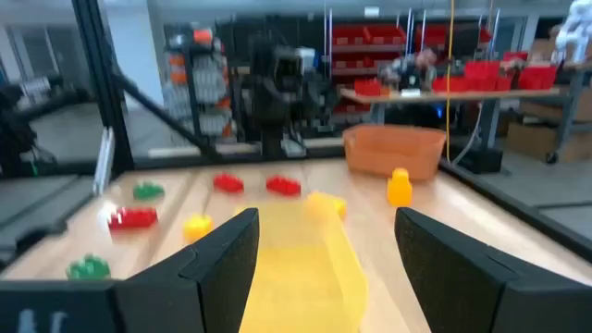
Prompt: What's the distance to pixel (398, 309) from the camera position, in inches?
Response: About 11.7 in.

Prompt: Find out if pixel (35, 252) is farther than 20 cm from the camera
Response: yes

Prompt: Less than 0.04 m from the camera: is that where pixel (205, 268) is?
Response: no

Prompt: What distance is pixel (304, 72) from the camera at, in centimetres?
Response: The camera is 57.4 cm from pixel (304, 72).

